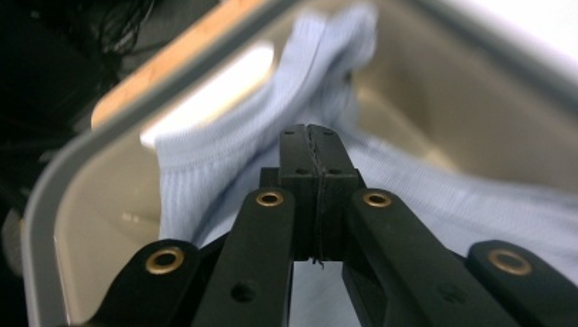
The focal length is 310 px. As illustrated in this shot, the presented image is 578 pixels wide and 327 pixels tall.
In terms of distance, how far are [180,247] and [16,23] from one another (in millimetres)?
1351

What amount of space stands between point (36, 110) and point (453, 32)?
133.4cm

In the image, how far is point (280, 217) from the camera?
0.232 feet

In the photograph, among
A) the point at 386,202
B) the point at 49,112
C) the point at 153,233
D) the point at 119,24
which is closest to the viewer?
the point at 386,202

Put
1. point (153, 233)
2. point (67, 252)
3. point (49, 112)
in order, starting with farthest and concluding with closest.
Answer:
point (49, 112), point (153, 233), point (67, 252)

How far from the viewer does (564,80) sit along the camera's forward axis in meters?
0.092

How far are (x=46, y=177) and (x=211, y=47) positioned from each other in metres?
0.096

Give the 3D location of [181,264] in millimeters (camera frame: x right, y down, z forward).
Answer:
(-21, 20, 61)

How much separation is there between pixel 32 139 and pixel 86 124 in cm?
24.2

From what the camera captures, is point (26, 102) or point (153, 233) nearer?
point (153, 233)

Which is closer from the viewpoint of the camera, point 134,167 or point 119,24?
point 134,167

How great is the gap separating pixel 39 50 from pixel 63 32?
13.93 inches

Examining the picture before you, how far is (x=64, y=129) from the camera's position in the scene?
3.737 feet

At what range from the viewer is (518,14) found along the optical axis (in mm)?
202

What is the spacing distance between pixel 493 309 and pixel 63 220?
165mm

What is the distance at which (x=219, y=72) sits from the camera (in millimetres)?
149

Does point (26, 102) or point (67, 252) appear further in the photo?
point (26, 102)

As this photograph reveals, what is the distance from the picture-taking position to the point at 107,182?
0.157 meters

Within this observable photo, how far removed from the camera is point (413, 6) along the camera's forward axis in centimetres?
12.6

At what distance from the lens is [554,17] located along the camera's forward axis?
0.194 metres

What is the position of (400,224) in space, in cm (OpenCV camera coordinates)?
(2.4, 1.3, 6.8)

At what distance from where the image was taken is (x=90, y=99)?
4.162 feet

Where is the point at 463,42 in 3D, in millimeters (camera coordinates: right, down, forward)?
(64, -45, 114)
